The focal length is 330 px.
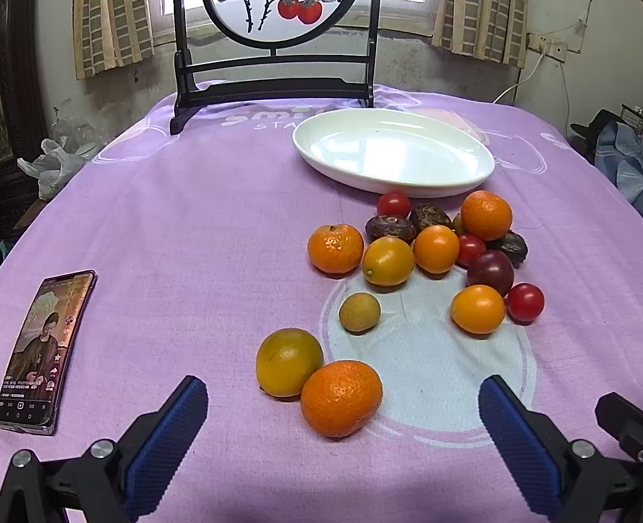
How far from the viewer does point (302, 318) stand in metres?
0.229

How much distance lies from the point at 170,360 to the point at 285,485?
0.113 meters

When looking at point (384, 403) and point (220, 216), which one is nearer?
point (384, 403)

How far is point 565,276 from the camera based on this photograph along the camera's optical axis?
26.0 cm

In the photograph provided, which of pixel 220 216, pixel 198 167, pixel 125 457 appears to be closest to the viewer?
pixel 125 457

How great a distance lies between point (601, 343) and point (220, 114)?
646 mm

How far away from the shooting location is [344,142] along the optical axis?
17.20 inches

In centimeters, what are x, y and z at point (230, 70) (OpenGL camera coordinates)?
(-34.6, 71.1, -105.4)

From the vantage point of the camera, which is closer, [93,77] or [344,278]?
[344,278]

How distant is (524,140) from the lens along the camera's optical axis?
1.612ft

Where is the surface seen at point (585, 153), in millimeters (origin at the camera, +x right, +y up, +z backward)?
(1060, 471, -983)

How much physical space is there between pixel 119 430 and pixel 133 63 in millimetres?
1346

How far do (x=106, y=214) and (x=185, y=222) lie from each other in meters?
0.119

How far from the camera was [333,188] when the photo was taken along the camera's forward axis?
0.353 m

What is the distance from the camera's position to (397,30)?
93.8 cm

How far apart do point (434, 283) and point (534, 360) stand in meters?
0.100

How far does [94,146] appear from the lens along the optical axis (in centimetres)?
112.1

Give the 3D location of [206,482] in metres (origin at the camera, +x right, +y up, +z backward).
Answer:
(-0.065, -0.118, -0.144)

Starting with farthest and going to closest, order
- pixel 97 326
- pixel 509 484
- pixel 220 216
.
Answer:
pixel 220 216, pixel 97 326, pixel 509 484

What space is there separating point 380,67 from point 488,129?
0.719m

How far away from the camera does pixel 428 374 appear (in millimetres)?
194

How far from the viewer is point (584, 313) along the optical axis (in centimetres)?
22.5

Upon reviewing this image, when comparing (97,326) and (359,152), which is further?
(359,152)
